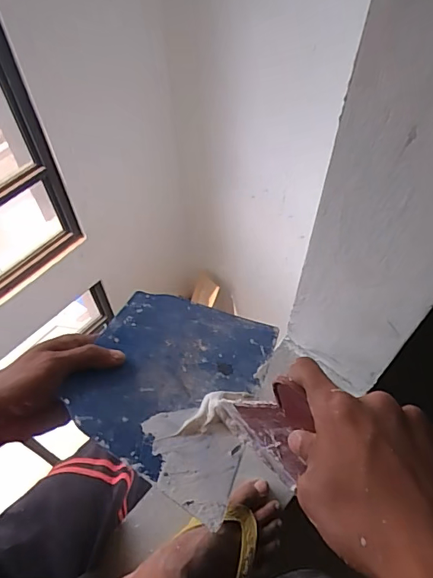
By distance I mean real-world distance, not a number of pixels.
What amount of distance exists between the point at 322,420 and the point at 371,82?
248 mm

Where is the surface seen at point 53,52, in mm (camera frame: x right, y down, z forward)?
(-387, -562, 1070)

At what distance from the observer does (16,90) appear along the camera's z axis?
131.8 centimetres

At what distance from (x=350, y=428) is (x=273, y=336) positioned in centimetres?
23.4

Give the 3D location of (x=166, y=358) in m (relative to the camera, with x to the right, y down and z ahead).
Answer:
(-0.043, 0.060, 0.387)

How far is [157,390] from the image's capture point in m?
0.358

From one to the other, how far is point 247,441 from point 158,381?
8.5cm

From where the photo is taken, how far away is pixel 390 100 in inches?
12.82

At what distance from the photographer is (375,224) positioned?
0.407 meters

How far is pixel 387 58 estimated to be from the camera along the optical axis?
0.310 meters

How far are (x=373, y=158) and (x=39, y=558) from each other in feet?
1.648

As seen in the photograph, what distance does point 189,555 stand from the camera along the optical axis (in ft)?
1.494

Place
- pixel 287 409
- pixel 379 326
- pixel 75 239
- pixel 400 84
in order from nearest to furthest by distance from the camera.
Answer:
pixel 287 409
pixel 400 84
pixel 379 326
pixel 75 239

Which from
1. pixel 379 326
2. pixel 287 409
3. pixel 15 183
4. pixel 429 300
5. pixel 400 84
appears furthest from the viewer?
pixel 15 183

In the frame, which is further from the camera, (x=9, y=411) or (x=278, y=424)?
(x=9, y=411)

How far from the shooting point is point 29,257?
6.290ft

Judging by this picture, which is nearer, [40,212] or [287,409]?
[287,409]

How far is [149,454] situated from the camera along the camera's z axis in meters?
0.315

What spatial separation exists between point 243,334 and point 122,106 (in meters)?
0.919

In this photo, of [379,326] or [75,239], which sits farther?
[75,239]

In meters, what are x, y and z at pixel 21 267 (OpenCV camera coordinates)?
(-0.831, -0.092, 1.913)

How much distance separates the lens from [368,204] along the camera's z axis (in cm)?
39.8

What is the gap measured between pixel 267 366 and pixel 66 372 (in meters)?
0.177
